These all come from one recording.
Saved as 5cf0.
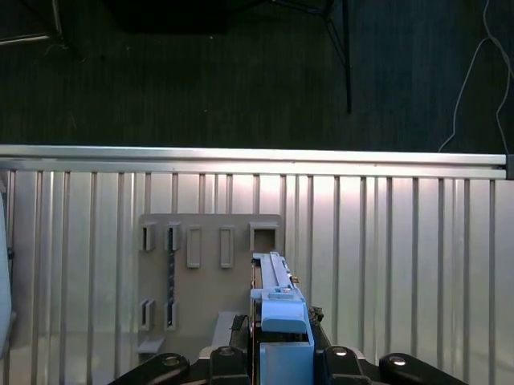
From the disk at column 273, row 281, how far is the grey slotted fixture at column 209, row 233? Around 28.1 cm.
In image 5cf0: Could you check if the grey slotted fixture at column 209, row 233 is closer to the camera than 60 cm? Yes.
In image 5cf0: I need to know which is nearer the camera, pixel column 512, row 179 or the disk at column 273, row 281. The disk at column 273, row 281, it seems.
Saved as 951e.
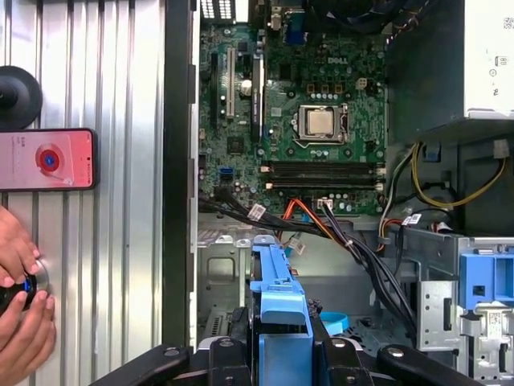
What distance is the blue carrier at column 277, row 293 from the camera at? That's 13.3 cm.
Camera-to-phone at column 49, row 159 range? The phone at column 49, row 159 sits about 40.2 cm away.
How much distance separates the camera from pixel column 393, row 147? It's about 43.0 cm away.
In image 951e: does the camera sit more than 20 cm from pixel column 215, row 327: Yes.
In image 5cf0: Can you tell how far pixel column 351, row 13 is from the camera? I'd estimate 130.5 cm.
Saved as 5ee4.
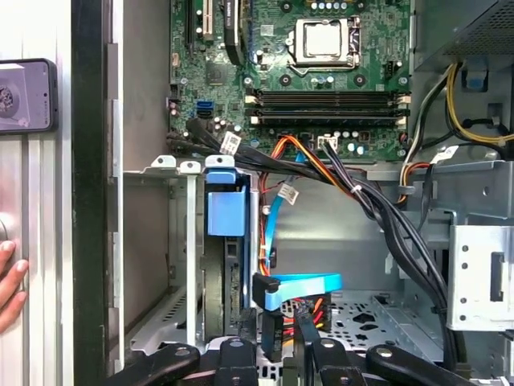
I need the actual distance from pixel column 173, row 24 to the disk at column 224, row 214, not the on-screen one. Looks like 24.3 cm.
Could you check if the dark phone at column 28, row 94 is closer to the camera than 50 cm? Yes.
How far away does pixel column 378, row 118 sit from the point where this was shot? Maybe 29.3 cm.
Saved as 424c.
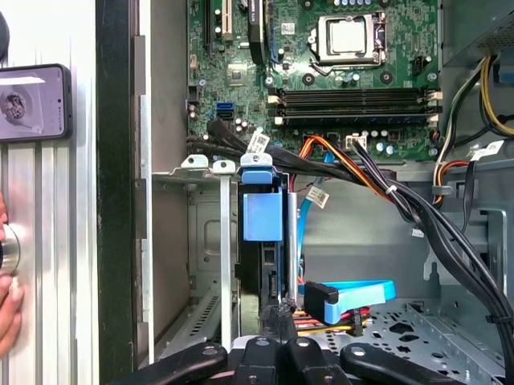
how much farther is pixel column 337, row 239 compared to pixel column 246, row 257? Approximately 14.8 cm.
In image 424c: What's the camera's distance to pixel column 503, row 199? About 21.8 cm from the camera.
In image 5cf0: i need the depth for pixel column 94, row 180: Estimated at 46.4 cm.
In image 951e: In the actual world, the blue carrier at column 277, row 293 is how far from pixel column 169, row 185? I'd say 14.8 cm.
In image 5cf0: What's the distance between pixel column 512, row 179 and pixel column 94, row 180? Around 62.5 cm.
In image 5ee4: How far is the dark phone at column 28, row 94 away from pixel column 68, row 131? approx 5.4 cm
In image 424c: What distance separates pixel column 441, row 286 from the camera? Roughly 30.7 cm from the viewpoint.
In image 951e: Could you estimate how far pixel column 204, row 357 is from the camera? I'd estimate 10.7 cm.
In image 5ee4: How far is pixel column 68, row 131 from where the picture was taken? It's about 35.5 cm away.
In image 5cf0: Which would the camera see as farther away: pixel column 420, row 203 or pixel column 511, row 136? Pixel column 511, row 136, it's more distant.
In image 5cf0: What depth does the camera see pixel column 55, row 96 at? Pixel column 55, row 96 sits about 126.6 cm away.
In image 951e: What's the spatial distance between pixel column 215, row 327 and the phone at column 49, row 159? roughly 29.7 cm
